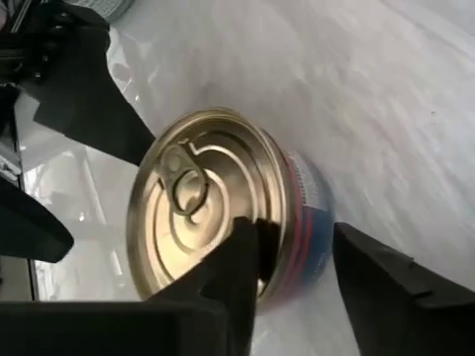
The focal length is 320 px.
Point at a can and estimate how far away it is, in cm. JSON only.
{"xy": [219, 174], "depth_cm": 12.1}
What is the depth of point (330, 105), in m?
0.147
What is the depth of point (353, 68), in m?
0.142
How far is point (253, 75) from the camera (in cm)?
17.8
